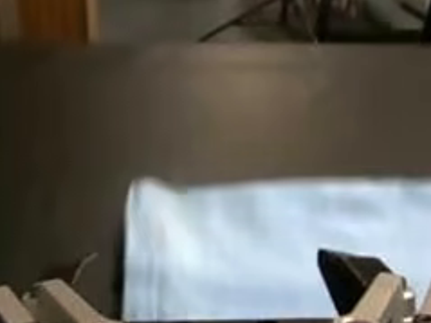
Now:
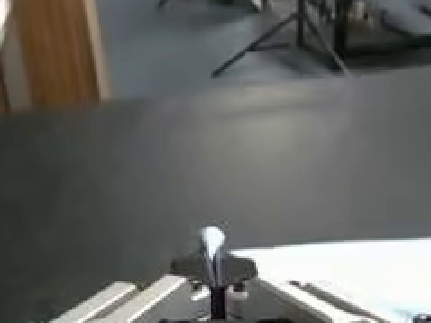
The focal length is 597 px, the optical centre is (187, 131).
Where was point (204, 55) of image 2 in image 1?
[189, 22]
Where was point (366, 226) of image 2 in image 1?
[332, 169]
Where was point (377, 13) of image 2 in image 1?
[360, 3]
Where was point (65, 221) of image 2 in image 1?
[64, 138]
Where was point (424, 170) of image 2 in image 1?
[387, 130]
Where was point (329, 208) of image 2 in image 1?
[300, 151]
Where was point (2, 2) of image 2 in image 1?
out of view
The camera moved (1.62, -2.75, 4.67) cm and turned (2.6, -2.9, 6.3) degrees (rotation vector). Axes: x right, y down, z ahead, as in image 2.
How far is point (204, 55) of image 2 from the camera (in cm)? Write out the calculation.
In image 1: (189, 22)
Lens distortion: small
With the camera's turn undone = (189, 22) rotated by (-2.6, 2.9, -6.3) degrees = (209, 48)
Shift in y = 48 - 55 = -7 px, too small to triangulate
Depth by eye ~ 267.3 cm
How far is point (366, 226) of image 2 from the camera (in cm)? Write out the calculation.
In image 1: (332, 169)
Lens distortion: small
With the camera's turn undone = (332, 169) rotated by (-2.6, 2.9, -6.3) degrees = (370, 179)
Shift in y = 179 - 226 = -47 px
Pixels from centre = 179 - 131 = 48 px
Depth = (focal length * move down - pixels from centre * move ahead) / shift = (597 * (-2.75) - 48 * 4.67) / (-47) = (-1641.75 - 224.16) / (-47) = -1865.91 / (-47) = 39.7 cm
